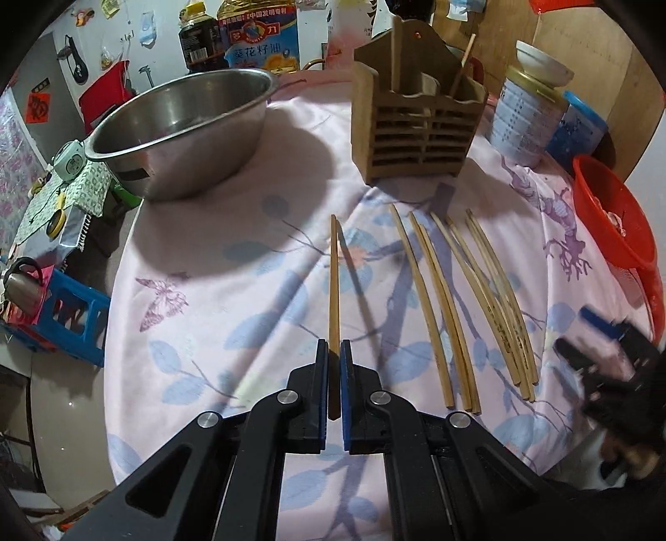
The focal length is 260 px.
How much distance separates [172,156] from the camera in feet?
0.626

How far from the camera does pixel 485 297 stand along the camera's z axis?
0.224 m

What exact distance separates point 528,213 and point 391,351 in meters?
0.294

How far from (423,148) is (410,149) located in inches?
0.69

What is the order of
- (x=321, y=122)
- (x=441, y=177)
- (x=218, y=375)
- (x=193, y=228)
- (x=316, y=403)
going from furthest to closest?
(x=321, y=122), (x=441, y=177), (x=193, y=228), (x=218, y=375), (x=316, y=403)

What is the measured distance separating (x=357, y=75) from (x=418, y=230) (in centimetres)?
18.0

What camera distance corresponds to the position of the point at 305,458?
158mm

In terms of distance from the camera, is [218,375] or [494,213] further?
[494,213]

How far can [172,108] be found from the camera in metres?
0.291

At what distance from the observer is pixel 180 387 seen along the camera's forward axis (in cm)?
17.8

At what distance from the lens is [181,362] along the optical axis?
0.189 m

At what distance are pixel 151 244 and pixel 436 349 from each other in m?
0.318

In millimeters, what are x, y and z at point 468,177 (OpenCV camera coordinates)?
(191, -152, 308)

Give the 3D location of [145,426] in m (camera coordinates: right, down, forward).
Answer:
(-0.168, 0.127, 0.154)

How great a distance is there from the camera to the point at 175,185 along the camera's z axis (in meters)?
0.238

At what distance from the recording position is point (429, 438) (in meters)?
0.062

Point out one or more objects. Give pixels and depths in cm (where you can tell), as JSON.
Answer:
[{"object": "single chopstick", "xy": [334, 283]}, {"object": "bench", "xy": [217, 300], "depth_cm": 21.8}]

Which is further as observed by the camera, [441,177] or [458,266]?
[441,177]
